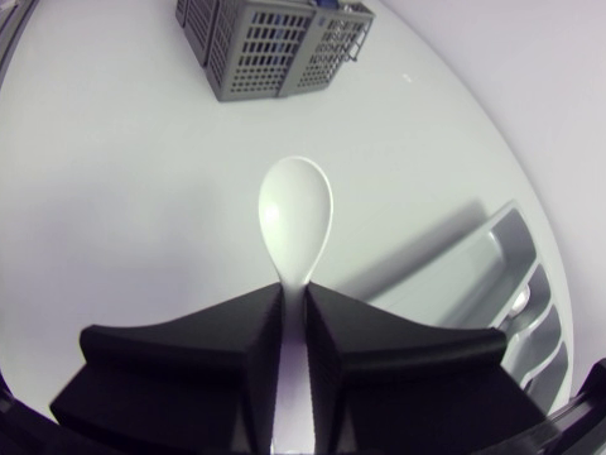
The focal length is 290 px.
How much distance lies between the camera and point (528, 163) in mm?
515

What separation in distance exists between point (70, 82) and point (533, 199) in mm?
814

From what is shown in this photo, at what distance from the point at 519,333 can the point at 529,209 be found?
0.321 metres

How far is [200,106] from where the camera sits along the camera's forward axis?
250 millimetres

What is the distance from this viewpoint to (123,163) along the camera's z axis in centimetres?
20.0

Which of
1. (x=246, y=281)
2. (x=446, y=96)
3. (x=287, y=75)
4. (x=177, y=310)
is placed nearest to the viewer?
(x=177, y=310)

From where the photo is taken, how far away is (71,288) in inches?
5.95

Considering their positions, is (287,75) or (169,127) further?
(287,75)

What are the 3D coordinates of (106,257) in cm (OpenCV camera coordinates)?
(-14.1, 2.3, 17.1)

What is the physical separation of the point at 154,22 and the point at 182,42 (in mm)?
73

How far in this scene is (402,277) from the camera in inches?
10.22

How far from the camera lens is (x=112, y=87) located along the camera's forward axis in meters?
0.220

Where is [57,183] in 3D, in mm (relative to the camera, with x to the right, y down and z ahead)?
(-202, -33, 170)

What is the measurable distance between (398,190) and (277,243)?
0.764 feet

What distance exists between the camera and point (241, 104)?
26.9 centimetres

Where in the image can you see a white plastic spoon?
(293,216)

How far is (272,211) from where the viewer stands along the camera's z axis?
10.9cm

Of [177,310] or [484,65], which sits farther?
[484,65]
